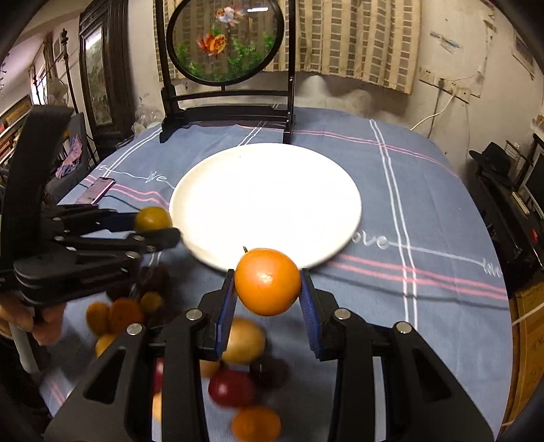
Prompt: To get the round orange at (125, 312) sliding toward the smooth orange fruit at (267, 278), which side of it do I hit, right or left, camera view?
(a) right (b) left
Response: b

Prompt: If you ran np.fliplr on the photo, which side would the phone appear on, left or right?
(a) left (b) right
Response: b

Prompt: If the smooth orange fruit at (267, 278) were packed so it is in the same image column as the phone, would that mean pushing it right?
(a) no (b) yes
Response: a

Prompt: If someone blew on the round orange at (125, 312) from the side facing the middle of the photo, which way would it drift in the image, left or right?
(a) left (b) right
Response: a

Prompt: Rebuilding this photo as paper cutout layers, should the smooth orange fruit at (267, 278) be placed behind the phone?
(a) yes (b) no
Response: b

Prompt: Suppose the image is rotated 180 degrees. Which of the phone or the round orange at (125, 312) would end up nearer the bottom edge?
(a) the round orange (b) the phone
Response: b

